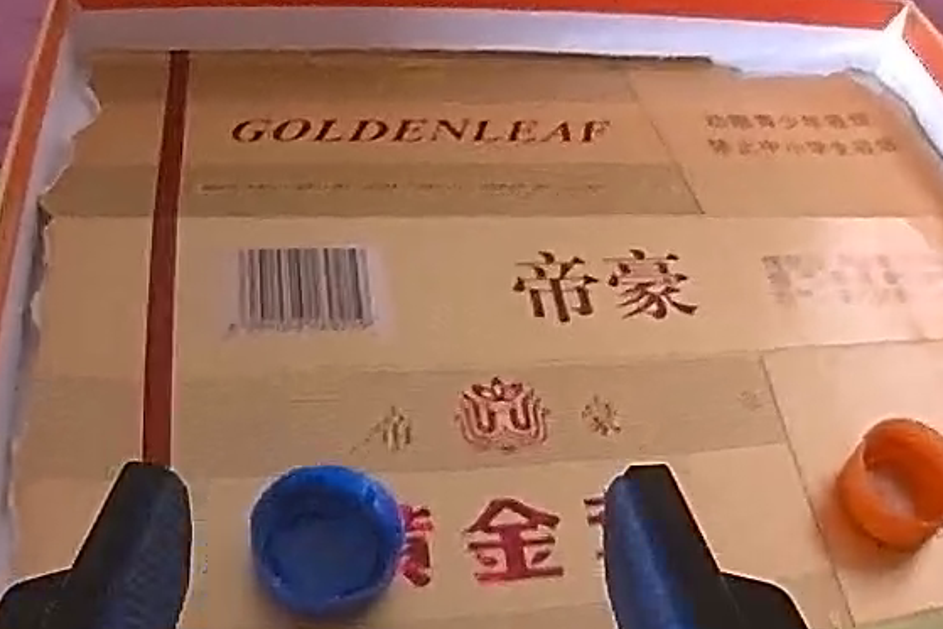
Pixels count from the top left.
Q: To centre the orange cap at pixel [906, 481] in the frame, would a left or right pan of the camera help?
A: right
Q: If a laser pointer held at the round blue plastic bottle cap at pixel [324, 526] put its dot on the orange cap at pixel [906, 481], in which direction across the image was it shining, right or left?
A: right
